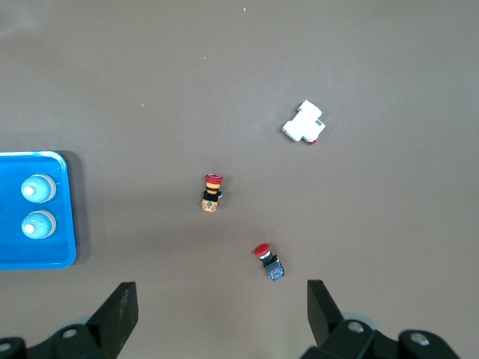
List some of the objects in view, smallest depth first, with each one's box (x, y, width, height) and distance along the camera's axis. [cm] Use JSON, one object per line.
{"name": "white toy car", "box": [281, 100, 45, 43], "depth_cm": 59.2}
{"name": "light blue bottle", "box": [21, 174, 35, 29], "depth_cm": 61.5}
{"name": "small toy figure", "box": [201, 174, 22, 38], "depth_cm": 62.4}
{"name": "light blue bottle", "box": [22, 210, 34, 29], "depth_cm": 62.7}
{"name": "small toy figure", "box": [254, 243, 30, 38], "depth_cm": 64.0}
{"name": "blue tray", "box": [0, 151, 76, 119], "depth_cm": 67.0}

